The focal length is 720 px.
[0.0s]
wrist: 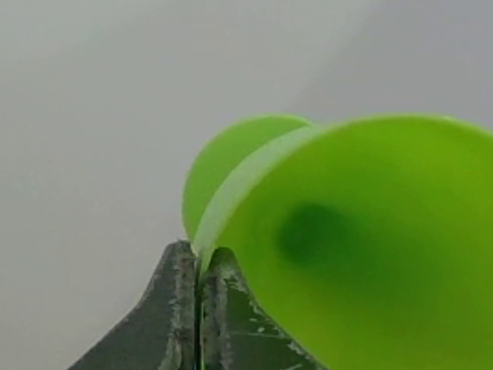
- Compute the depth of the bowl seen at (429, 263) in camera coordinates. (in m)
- Roughly 0.174 m from the viewpoint.
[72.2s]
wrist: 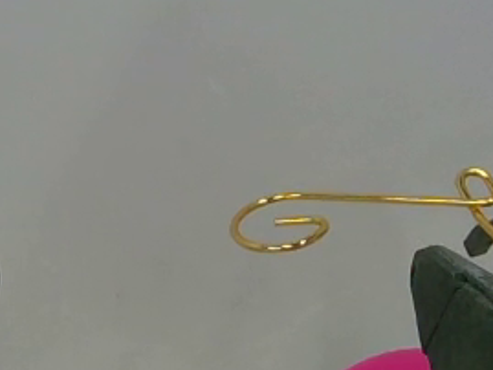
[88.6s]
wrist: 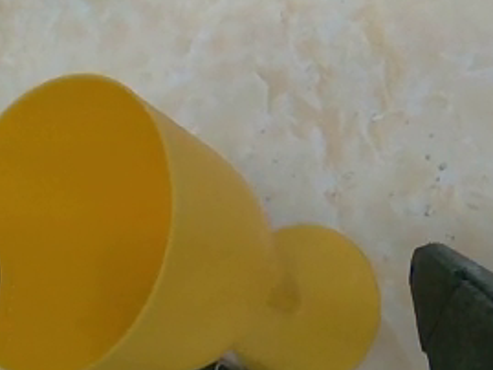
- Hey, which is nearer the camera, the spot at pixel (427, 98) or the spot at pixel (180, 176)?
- That would be the spot at pixel (180, 176).
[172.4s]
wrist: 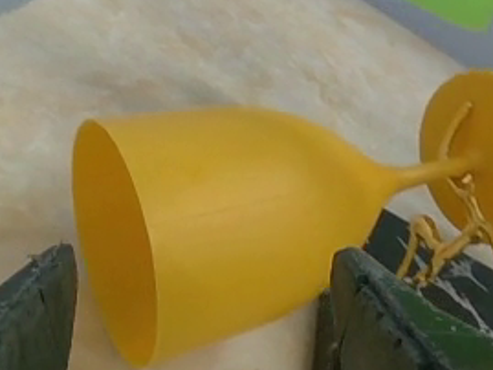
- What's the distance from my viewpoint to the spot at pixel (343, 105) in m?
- 0.497 m or so.
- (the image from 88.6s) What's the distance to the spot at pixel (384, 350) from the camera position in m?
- Roughly 0.304 m.
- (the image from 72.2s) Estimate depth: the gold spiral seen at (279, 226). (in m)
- About 0.556 m from the camera.
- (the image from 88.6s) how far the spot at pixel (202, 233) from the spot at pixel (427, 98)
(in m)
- Somewhere around 0.181 m.
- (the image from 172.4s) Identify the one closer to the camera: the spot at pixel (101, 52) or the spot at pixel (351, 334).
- It looks like the spot at pixel (351, 334) is nearer.
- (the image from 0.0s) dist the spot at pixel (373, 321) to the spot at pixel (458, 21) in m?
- Best guess: 0.668 m.
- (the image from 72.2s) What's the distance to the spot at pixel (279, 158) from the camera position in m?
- That's 0.535 m.
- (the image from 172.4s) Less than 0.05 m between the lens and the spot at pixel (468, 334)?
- No
